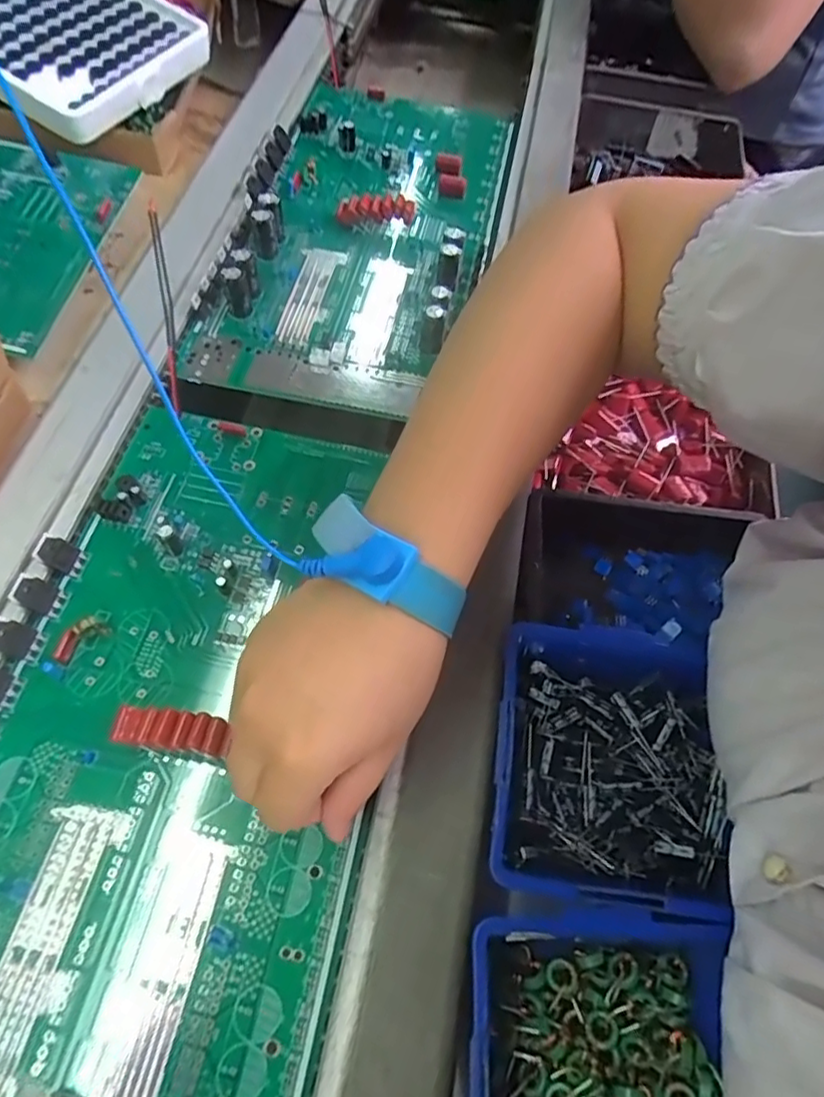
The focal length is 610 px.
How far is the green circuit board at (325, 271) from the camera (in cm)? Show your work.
Edge pixels: (364, 92), (299, 400)
Physical size ≈ 23.6 cm
Apparent size = √((364 − 299)² + (400 − 92)²) = 315 px
Depth = focal length × physical size ÷ apparent size = 610 × 23.6 ÷ 315 = 45.7 cm
